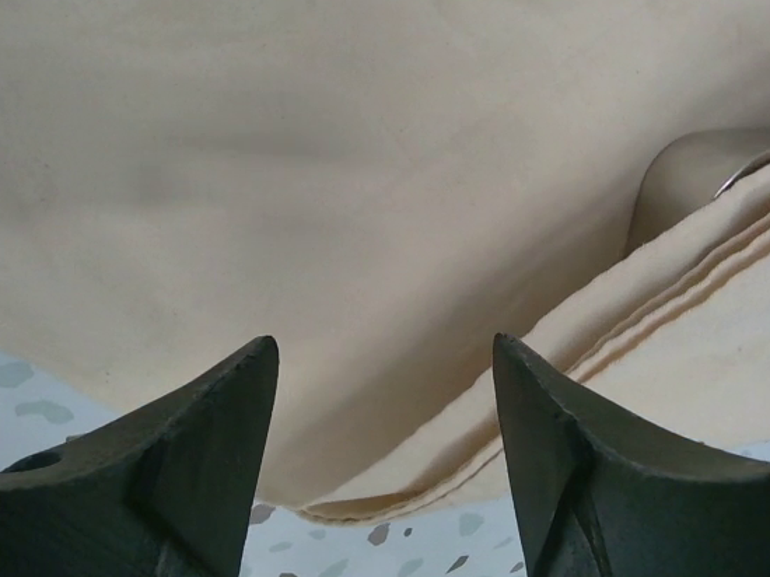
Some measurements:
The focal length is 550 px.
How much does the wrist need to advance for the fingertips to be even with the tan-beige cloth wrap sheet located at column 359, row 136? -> 3.3 in
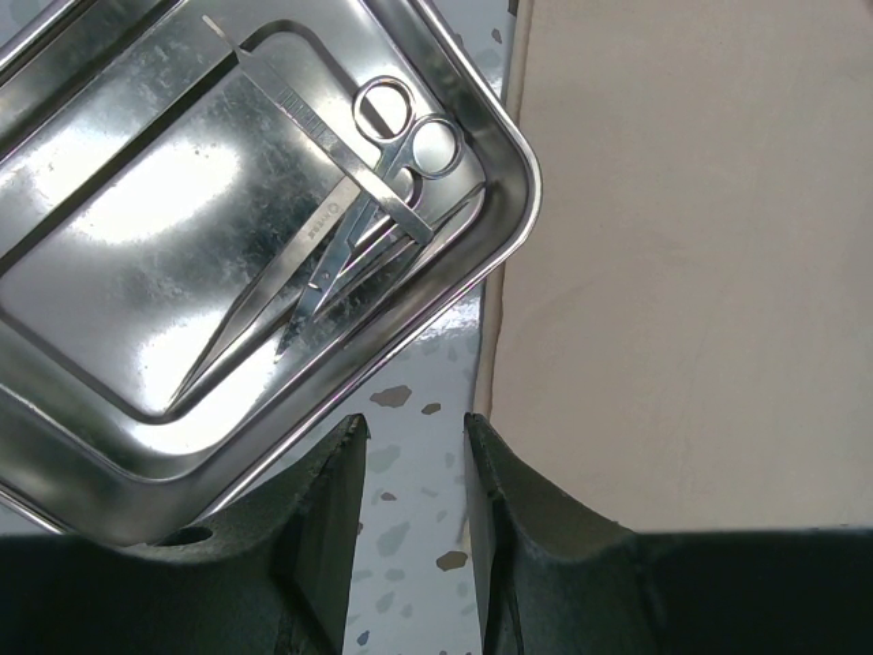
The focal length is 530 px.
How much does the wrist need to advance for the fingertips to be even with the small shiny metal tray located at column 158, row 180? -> 4.4 in
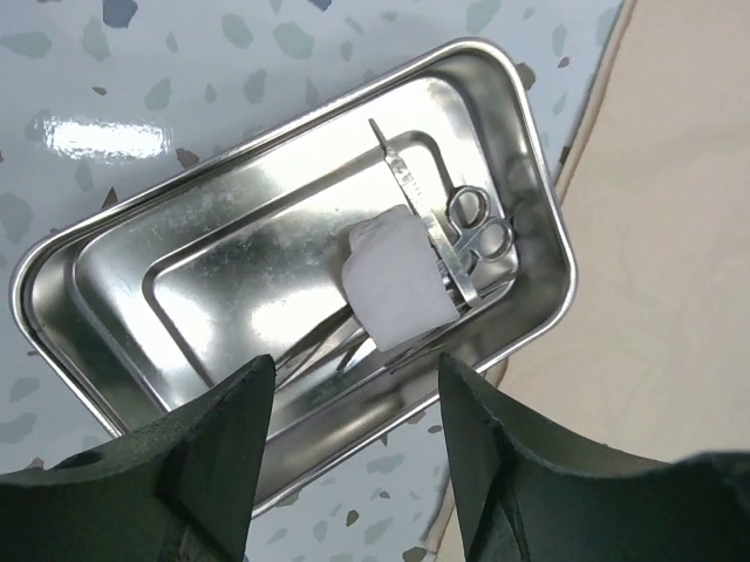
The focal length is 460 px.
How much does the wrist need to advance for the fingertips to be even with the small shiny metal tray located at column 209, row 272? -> 3.1 in
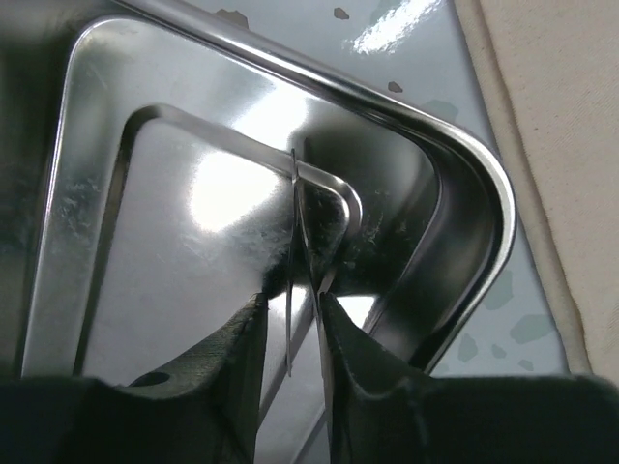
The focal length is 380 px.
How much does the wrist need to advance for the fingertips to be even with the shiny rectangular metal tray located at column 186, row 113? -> 1.6 in
